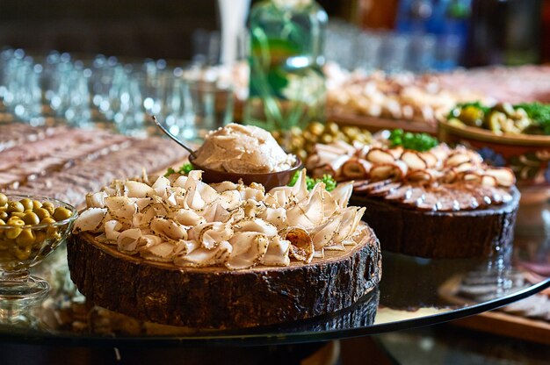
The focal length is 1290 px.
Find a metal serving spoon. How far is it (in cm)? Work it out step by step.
Location: (174, 138)
Edge pixels: (151, 117), (196, 157)
Apparent span = sqrt((196 - 151)^2 + (157 - 117)^2) = 60 px
Real span: about 6.5 cm
Distance = focal length * real span / apparent span = 1290 * 6.5 / 60 = 139.8 cm
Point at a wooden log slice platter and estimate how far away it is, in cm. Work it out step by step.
Location: (222, 286)
Edge pixels: (77, 286), (375, 286)
Apparent span = 375 - 77 = 298 px
Real span: about 27.8 cm
Distance = focal length * real span / apparent span = 1290 * 27.8 / 298 = 120.3 cm
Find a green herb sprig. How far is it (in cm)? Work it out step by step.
Location: (412, 140)
Edge pixels: (389, 137), (437, 144)
Apparent span = sqrt((437 - 389)^2 + (144 - 137)^2) = 49 px
Real span: about 6.0 cm
Distance = focal length * real span / apparent span = 1290 * 6.0 / 49 = 158.0 cm
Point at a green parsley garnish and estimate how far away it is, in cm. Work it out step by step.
Location: (314, 182)
Edge pixels: (290, 179), (336, 183)
Apparent span = sqrt((336 - 290)^2 + (183 - 179)^2) = 46 px
Real span: about 5.1 cm
Distance = focal length * real span / apparent span = 1290 * 5.1 / 46 = 143.0 cm
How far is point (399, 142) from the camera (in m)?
1.626
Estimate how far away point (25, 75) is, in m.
1.933
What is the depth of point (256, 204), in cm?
125.5
